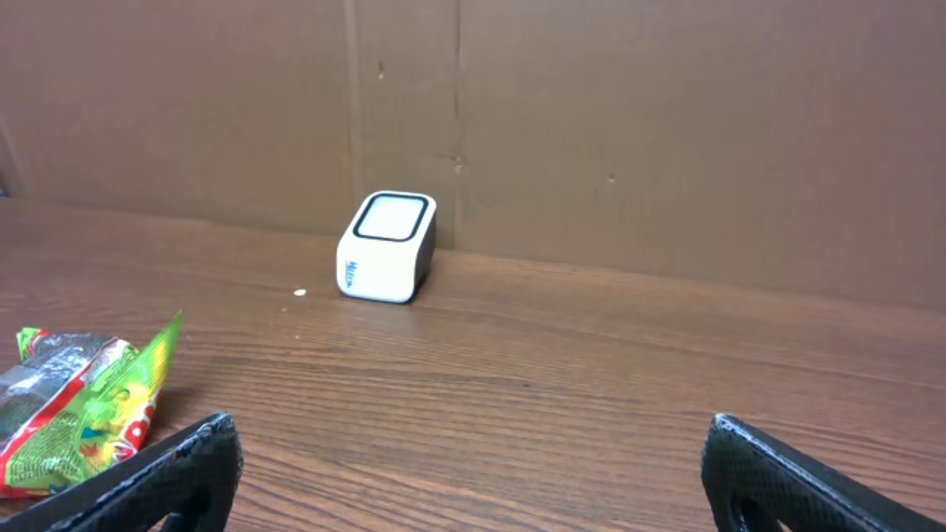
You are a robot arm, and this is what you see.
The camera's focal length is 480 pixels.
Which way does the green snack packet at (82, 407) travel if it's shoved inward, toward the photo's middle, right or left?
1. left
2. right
2. right
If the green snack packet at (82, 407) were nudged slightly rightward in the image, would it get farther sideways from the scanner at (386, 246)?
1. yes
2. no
2. no
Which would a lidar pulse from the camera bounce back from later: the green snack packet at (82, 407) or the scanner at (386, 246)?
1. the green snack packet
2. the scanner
2. the scanner
